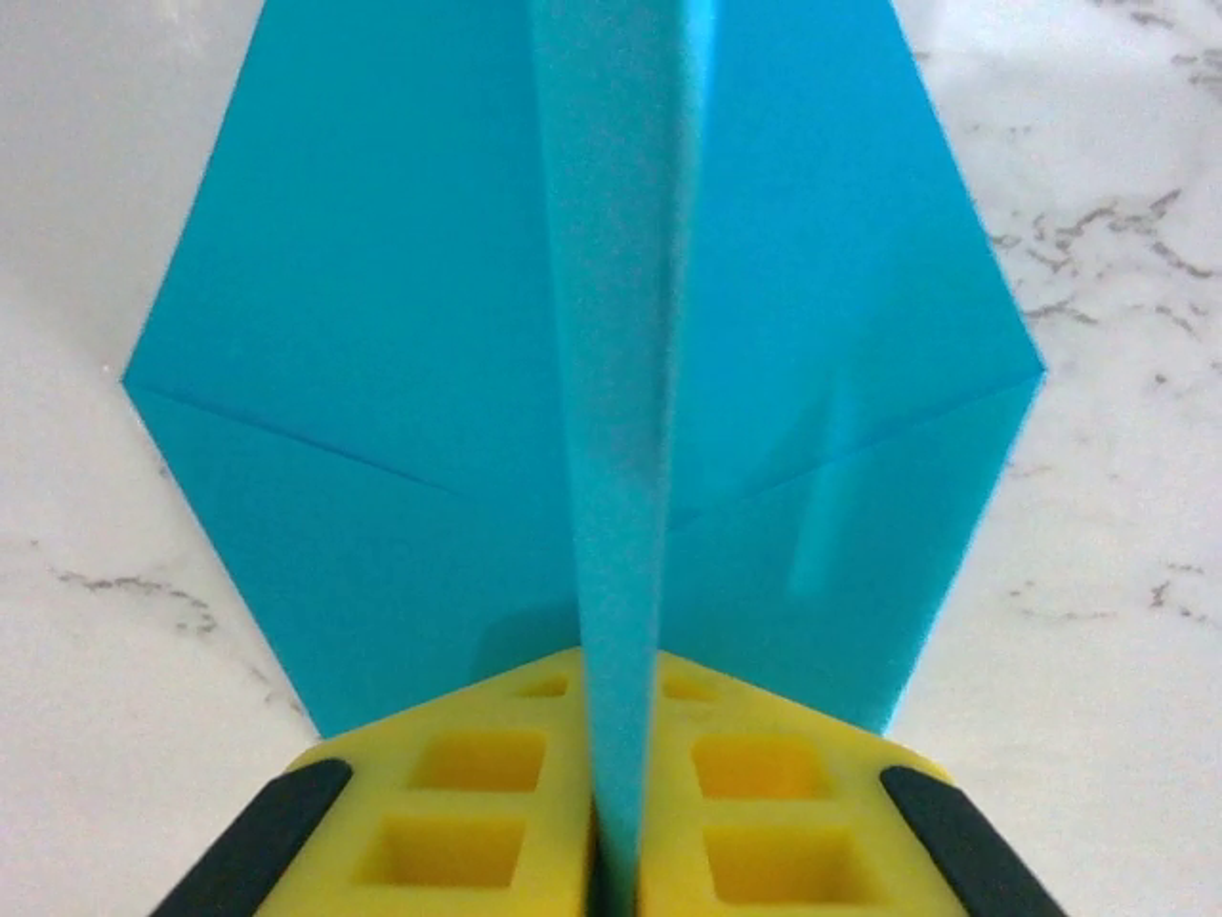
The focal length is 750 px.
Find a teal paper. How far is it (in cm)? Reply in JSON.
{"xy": [604, 310], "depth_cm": 8.7}
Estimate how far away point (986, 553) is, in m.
0.095
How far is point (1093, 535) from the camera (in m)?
0.095
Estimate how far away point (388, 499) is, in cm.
8.7
